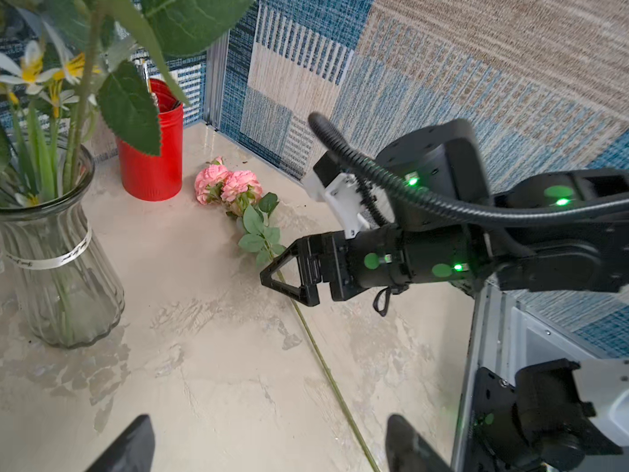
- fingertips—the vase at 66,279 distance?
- My estimate: 10.8 in.
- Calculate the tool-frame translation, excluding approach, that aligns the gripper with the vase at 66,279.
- You'd move 7.7 in left and 2.2 in down.
